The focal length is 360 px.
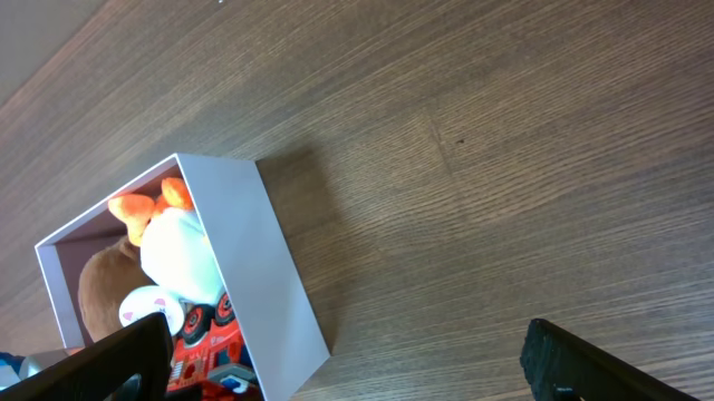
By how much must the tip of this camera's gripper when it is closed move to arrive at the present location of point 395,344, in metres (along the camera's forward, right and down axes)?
(0.202, 0.034, 0.085)

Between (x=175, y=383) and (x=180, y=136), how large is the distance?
0.234 meters

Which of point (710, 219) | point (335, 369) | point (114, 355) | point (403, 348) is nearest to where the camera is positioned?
point (114, 355)

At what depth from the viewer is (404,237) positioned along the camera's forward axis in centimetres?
29.1

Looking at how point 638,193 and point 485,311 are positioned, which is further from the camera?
point 485,311

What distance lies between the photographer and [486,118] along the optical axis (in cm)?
26.6

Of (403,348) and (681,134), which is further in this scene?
(403,348)

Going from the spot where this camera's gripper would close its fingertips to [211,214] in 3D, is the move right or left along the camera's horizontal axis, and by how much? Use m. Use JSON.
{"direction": "left", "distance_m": 0.102}

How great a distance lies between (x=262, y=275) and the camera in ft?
0.922

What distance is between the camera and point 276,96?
33.2cm

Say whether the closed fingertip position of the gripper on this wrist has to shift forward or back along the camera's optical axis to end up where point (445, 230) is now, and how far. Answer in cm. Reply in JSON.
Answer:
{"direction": "forward", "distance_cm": 18.5}

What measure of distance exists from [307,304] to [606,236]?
0.235 meters

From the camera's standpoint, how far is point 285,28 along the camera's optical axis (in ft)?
1.071

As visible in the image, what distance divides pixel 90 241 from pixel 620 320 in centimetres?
45.2

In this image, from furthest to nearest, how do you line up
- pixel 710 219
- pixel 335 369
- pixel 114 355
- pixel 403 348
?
pixel 335 369, pixel 403 348, pixel 710 219, pixel 114 355

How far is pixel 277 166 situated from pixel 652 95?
28.4 centimetres

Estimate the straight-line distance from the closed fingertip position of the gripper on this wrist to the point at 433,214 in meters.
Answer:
0.199

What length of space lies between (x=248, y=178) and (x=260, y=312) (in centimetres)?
11.8

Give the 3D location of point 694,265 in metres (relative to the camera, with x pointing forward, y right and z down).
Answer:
(0.224, 0.213, 0.042)

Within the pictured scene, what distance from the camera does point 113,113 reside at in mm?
412

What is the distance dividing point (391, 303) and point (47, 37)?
529 mm

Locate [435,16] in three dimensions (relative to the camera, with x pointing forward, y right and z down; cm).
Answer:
(27.8, 6.3, -14.1)

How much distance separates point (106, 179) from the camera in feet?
1.376

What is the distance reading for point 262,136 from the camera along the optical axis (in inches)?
13.32

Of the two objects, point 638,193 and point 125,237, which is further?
point 125,237

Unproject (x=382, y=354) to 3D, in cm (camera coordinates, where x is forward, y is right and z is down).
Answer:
(30.1, 2.4, 13.0)

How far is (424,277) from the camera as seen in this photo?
0.940ft
